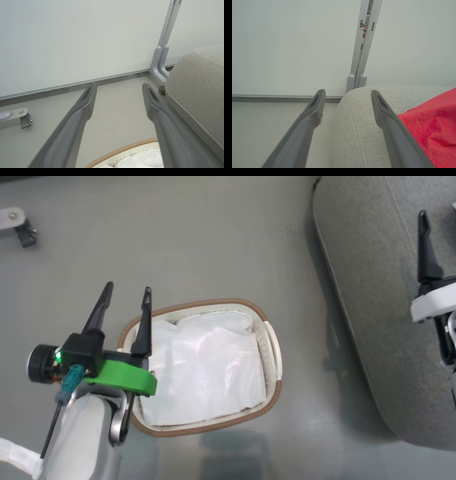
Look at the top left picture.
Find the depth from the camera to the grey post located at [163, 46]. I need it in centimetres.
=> ~68.6 cm
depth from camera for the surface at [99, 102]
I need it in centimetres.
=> ~61.9 cm
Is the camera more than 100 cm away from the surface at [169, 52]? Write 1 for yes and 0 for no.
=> 0
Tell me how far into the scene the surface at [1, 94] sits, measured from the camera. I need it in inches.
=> ~19.9 in
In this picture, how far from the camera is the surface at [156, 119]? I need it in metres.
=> ~0.075 m
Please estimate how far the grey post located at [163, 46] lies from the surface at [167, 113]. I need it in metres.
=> ~0.721 m
